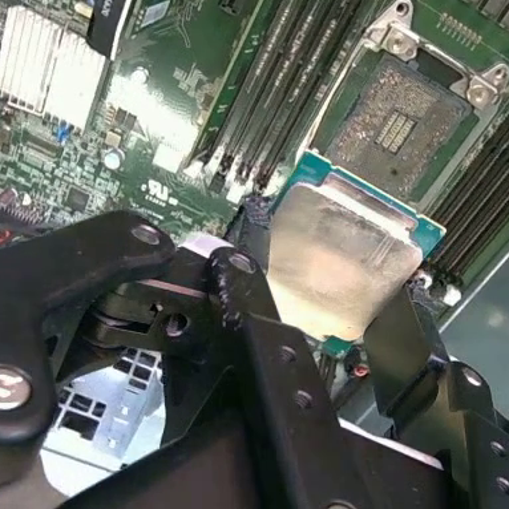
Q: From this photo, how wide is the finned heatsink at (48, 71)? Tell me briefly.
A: Something like 45 mm.
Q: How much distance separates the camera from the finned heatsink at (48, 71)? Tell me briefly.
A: Roughly 242 mm.
